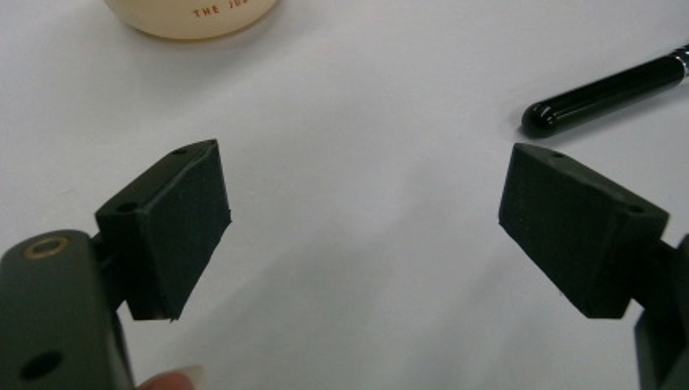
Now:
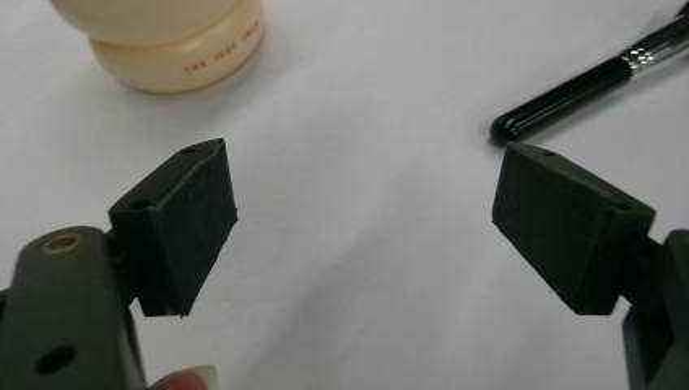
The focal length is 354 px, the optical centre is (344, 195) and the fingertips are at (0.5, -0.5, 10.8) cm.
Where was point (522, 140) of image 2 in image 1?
[557, 132]
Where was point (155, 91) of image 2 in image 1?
[159, 36]
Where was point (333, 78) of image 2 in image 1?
[356, 47]
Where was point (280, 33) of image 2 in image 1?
out of view
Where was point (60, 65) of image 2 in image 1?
out of view
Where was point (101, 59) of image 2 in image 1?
out of view
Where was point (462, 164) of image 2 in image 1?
[488, 151]
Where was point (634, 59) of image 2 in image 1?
[687, 60]
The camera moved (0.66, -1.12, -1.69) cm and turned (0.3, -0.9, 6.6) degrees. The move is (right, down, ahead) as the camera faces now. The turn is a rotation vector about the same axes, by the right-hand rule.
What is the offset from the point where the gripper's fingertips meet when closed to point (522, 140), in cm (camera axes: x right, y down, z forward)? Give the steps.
Same point in image 1: (557, 132)
Lens distortion: small
With the camera's turn undone = (557, 132) rotated by (-0.3, 0.9, -6.6) degrees = (556, 109)
Shift in x = 556 − 522 = 34 px
Pixels from centre = 556 − 344 = 212 px
Depth = (focal length × move right − pixels from centre × move ahead) / shift = (354 × 0.66 − 212 × (-1.69)) / 34 = (233.64 − (-358.28)) / 34 = 591.92 / 34 = 17.4 cm
Right of the camera = (x − centre x) × depth / focal length = (522 − 344) × 17.4 / 354 = 8.7 cm
Down from the camera = (y − centre y) × depth / focal length = (140 − 195) × 17.4 / 354 = -2.7 cm
Offset = (right, down, depth) − fingertips = (8.7, -2.7, 17.4) − (0.5, -0.5, 10.8) = (8.2, -2.2, 6.6) cm
Between the fingers? no
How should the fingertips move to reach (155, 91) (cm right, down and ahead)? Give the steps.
Same point in image 1: (159, 36)
Lens distortion: small
With the camera's turn undone = (159, 36) rotated by (-0.3, 0.9, -6.6) degrees = (150, 61)
Shift in y = 61 − 91 = -30 px
Pixels from centre = 61 − 195 = -134 px
Depth = (focal length × move down − pixels from centre × move ahead) / shift = (354 × (-1.12) − (-134) × (-1.69)) / (-30) = (-396.48 − 226.46) / (-30) = -622.94 / (-30) = 20.8 cm
Right of the camera ≈ -11.3 cm
Down from the camera ≈ -6.1 cm
Offset = (right, down, depth) − fingertips = (-11.3, -6.1, 20.8) − (0.5, -0.5, 10.8) = (-11.8, -5.6, 10.0) cm
Between the fingers? no
